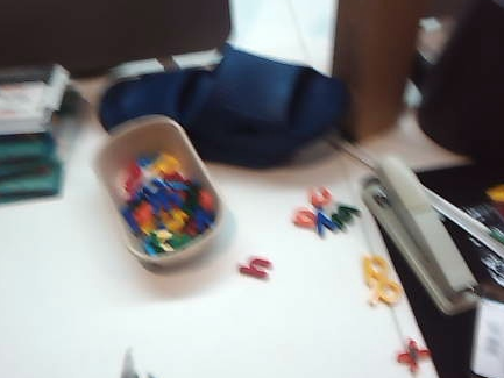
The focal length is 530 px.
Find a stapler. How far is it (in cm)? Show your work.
Location: (396, 198)
Endpoints: (374, 166), (473, 307)
Apparent span = sqrt((473 - 374)**2 + (307 - 166)**2) = 172 px
Physical span ~ 16.0 cm
Distance = focal length * physical span / apparent span = 530 * 16.0 / 172 = 49.3 cm
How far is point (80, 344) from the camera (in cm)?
52.6
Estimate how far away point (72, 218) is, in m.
0.633
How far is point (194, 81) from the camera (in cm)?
66.2
